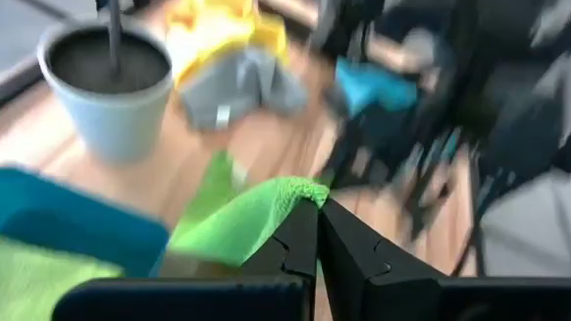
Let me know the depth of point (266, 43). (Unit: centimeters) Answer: 60 cm
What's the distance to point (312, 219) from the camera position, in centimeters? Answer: 9 cm
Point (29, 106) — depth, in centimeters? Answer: 43 cm
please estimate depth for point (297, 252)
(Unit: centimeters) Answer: 7 cm
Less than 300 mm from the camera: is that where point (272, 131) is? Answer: nope
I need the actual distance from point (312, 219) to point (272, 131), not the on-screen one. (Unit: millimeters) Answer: 471 mm
